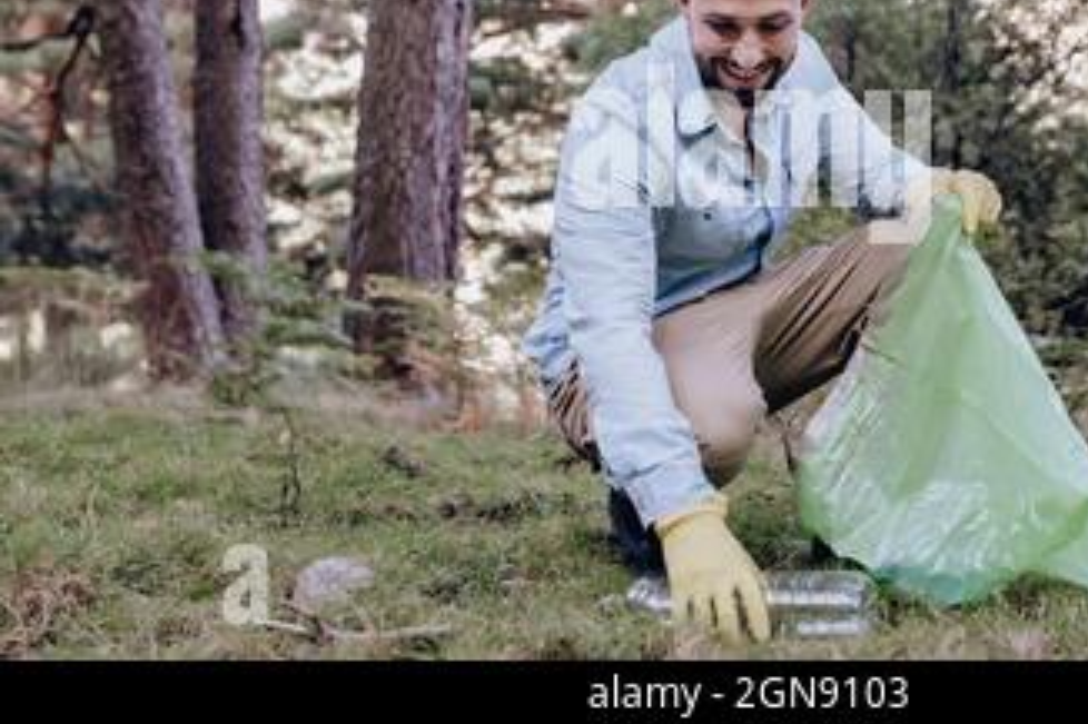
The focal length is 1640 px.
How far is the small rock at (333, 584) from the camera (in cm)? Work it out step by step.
Edge pixels: (293, 589), (374, 577)
Real size ≈ 12.4 cm
Size in pixels = sqrt((374 - 293)^2 + (589 - 577)^2) = 82 px
Depth = focal length * real size / size in pixels = 1640 * 12.4 / 82 = 248.0 cm
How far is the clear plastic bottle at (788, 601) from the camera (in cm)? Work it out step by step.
Edge pixels: (627, 601), (874, 601)
Real size ≈ 34.3 cm
Size in pixels = 874 - 627 = 247 px
Depth = focal length * real size / size in pixels = 1640 * 34.3 / 247 = 227.7 cm
